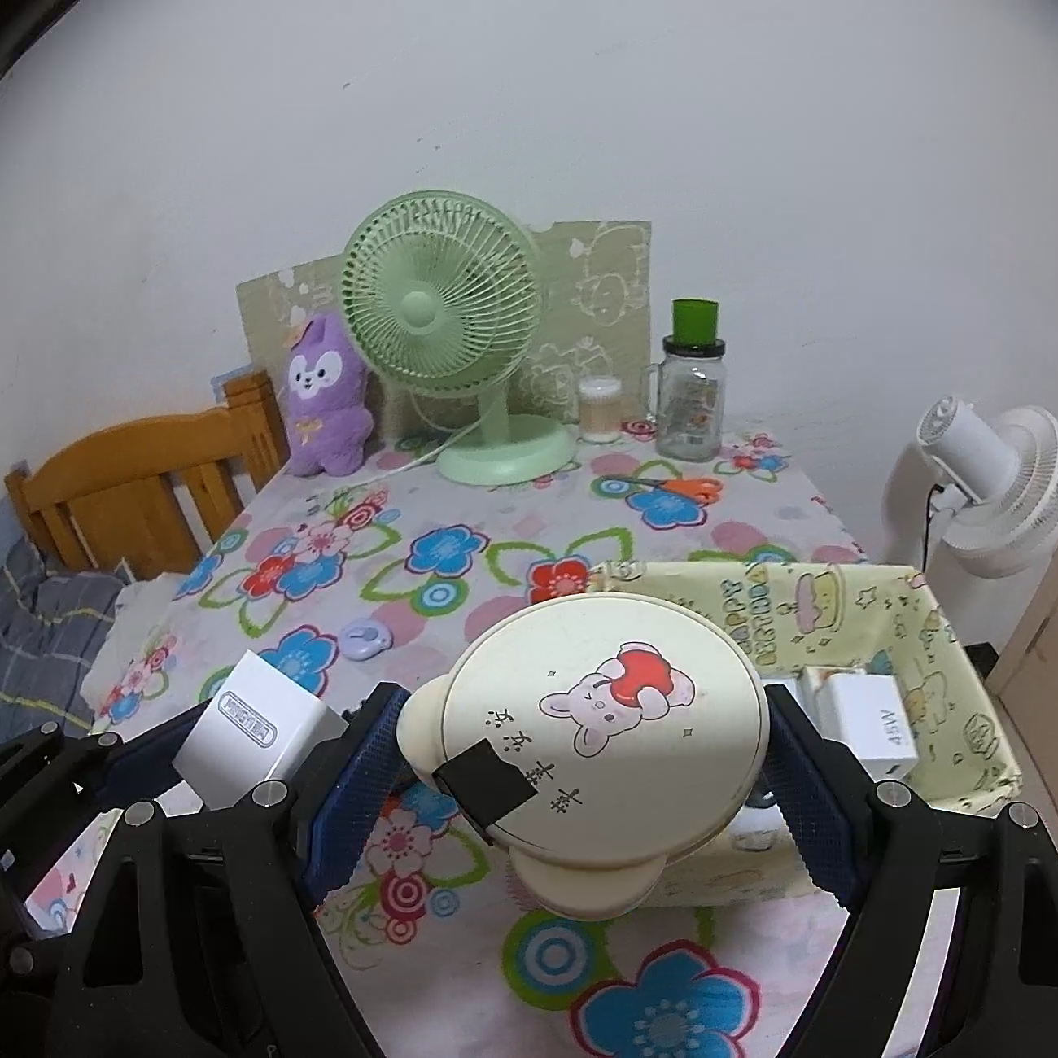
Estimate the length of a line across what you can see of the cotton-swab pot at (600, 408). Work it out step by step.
True span ≈ 8.5 cm
Edges: (599, 377), (601, 443)
Span in the image = √((601 - 599)² + (443 - 377)²) = 66 px
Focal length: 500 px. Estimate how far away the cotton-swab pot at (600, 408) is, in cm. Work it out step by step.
Distance = focal length · true span / span in the image = 500 · 8.5 / 66 = 64.4 cm
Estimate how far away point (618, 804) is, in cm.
8.5
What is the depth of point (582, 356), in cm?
63.8
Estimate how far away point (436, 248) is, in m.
0.36
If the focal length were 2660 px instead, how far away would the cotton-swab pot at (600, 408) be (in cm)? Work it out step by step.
Distance = focal length · true span / span in the image = 2660 · 8.5 / 66 = 342.6 cm
